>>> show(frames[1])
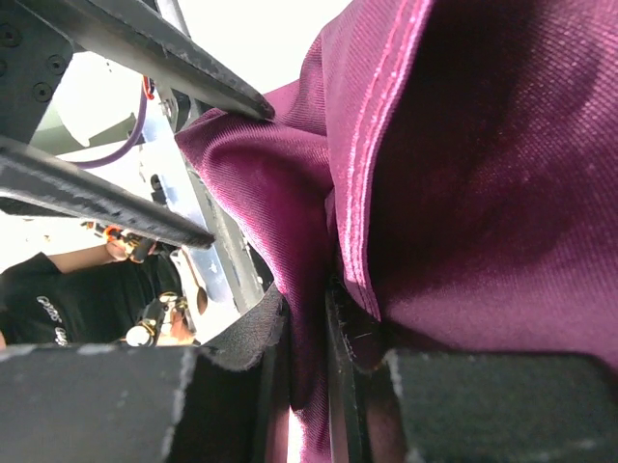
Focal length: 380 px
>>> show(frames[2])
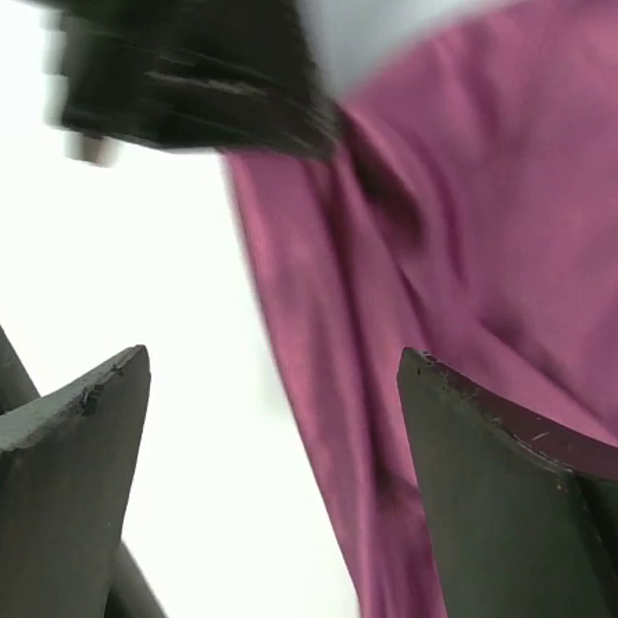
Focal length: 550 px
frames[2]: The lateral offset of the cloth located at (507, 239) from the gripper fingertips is 9.0 cm right.
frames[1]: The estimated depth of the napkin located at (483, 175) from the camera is 8.8 cm.
